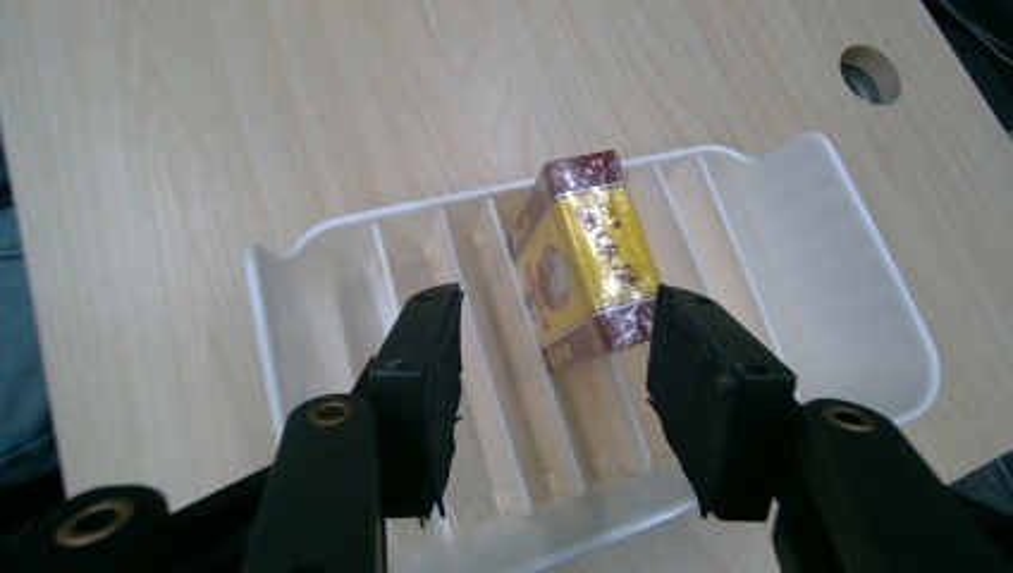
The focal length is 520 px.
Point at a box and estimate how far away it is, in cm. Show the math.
Pixel: (579, 244)
Endpoints: (549, 162), (613, 350)
Span in the image = √((613 - 549)² + (350 - 162)²) = 199 px
Real span ≈ 5.8 cm
Depth = focal length × real span / span in the image = 520 × 5.8 / 199 = 15.2 cm
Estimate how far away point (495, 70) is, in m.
0.31
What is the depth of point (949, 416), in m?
0.30
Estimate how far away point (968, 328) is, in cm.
31.8
